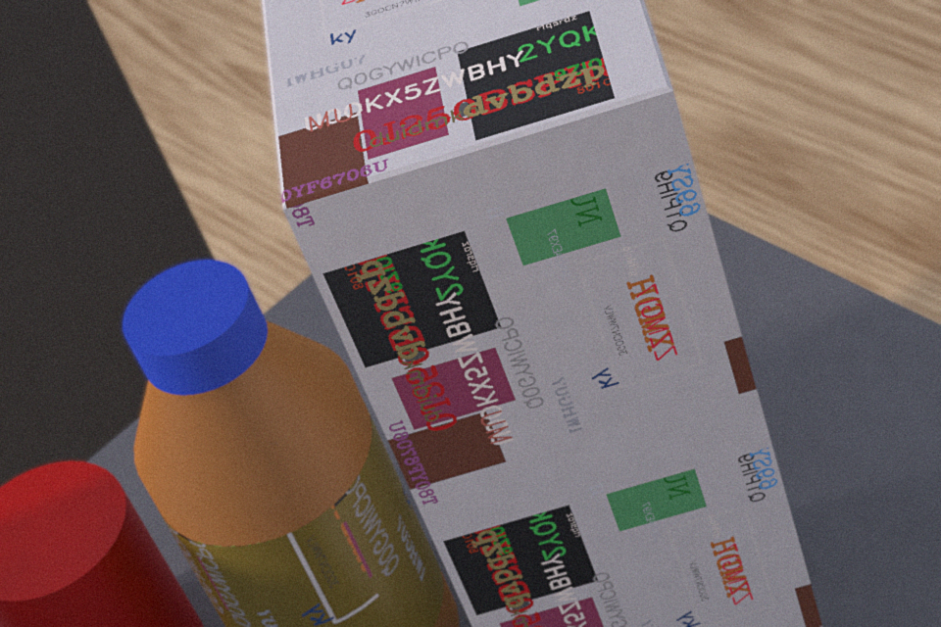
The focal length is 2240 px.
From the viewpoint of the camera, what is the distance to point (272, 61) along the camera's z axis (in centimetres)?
43.0

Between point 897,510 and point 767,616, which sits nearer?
point 767,616

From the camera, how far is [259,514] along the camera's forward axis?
0.51 m

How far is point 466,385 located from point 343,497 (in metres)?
0.10

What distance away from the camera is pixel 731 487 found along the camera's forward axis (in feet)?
1.52

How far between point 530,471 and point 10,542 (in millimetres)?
172

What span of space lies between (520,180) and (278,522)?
14.4cm

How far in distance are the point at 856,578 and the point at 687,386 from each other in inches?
5.44

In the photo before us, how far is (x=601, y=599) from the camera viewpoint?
0.48 metres

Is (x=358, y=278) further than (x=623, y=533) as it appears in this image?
No

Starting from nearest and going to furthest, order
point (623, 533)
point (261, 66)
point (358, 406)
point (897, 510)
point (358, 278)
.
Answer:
point (358, 278), point (623, 533), point (358, 406), point (897, 510), point (261, 66)

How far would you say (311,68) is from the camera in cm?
42.5

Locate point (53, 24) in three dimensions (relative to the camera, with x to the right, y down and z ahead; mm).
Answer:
(-183, -127, 984)

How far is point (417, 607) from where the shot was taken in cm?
55.6

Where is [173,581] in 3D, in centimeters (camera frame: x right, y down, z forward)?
(-7.8, 7.0, 58.5)

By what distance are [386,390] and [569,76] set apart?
0.240 feet

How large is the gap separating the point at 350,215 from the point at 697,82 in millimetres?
1325

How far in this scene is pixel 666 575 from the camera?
479 millimetres

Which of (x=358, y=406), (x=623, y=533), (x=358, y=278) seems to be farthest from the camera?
(x=358, y=406)

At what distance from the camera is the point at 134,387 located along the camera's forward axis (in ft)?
3.60

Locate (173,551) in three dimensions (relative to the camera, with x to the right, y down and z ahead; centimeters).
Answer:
(-8.3, 6.7, 63.0)

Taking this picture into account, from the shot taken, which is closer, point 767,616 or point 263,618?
point 767,616

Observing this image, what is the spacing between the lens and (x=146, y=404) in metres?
0.52
